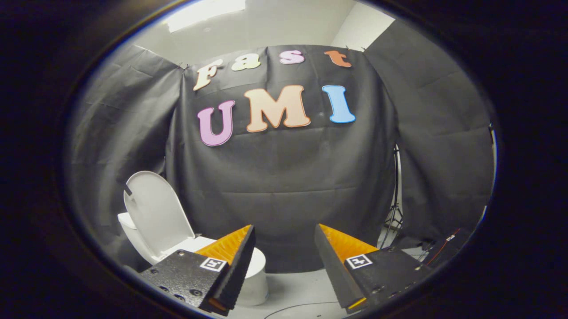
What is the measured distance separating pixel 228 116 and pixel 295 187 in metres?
0.619

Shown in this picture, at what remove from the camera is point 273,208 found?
75.0 cm

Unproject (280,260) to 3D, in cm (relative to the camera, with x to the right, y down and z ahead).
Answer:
(-5.0, 76.1, 73.9)

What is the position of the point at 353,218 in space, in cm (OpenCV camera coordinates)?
(38.4, 37.8, 72.3)

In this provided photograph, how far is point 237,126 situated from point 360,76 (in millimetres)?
895

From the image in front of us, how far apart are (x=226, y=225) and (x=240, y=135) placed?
65.3cm

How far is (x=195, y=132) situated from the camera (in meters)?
0.805

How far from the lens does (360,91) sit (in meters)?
0.705

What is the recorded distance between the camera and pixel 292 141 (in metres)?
0.744

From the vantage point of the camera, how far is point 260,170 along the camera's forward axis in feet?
2.487

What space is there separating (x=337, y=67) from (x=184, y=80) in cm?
126.8

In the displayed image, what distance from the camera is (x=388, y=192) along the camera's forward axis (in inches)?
29.39

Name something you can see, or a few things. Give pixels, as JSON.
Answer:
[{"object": "toilet", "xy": [255, 277]}]

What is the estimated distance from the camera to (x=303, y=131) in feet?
2.425

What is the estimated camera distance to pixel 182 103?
0.788m
